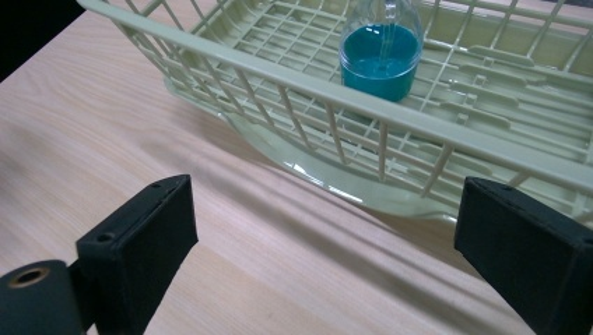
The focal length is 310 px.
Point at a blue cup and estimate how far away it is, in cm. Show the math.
Position in the image: (378, 70)
Edges: (341, 47), (416, 69)
Span in pixels = √((416 - 341)² + (69 - 47)²) = 78 px
Physical span ≈ 6.0 cm
Depth = focal length × physical span / span in pixels = 310 × 6.0 / 78 = 23.8 cm
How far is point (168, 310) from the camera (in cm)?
24.8
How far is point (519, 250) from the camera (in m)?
0.074
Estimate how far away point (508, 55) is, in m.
0.259
